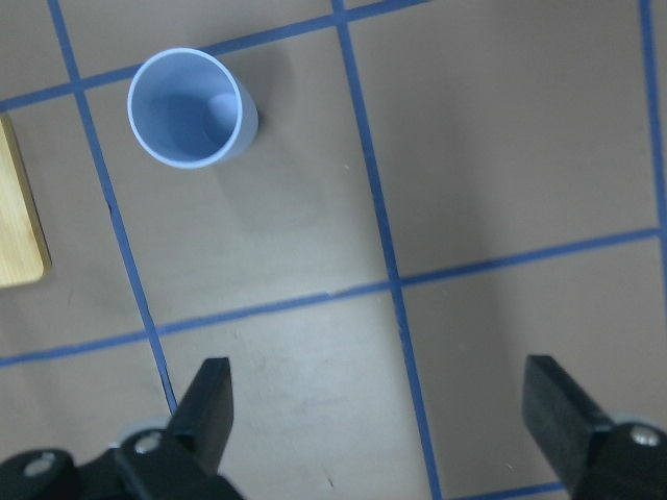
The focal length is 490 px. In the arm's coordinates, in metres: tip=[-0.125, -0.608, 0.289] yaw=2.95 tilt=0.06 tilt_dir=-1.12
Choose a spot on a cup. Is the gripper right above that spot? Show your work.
Cup: pixel (191, 111)
Spot straight below the gripper: (374, 241)
Offset right in the image: about -0.155 m
Offset up in the image: about 0.116 m
Image right, in the arm's axes = (cos(yaw), sin(yaw)) = (cos(2.95), sin(2.95)) = (-0.982, 0.190)
Image up, in the arm's axes = (-sin(yaw), cos(yaw)) = (-0.190, -0.982)
Move = offset right * image right + offset up * image up = -0.155 * (-0.982, 0.190) + 0.116 * (-0.190, -0.982) = (0.130, -0.143) m
Target = tip + move = (-0.125, -0.608) + (0.130, -0.143) = (0.005, -0.751) m
Distance to move = sqrt(0.130^2 + (-0.143)^2) = 0.193 m
Lined up (within 0.02 m)? 0.193 >= 0.02, so no
